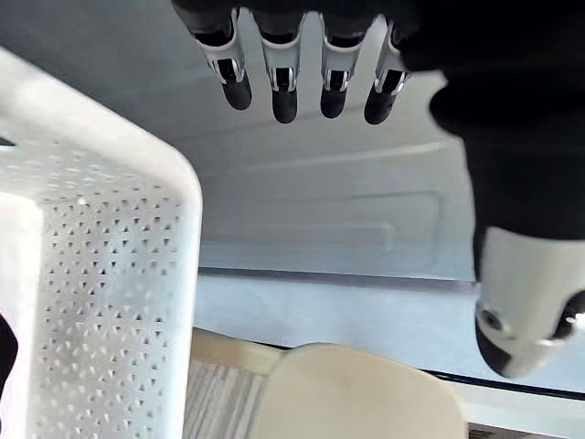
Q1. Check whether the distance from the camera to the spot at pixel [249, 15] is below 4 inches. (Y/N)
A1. N

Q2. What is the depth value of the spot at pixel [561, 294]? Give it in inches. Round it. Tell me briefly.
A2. 3 inches.

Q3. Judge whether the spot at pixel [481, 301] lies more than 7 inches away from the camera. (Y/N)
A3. N

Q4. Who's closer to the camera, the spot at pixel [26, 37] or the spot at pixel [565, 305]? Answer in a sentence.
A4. I'd say the spot at pixel [565, 305].

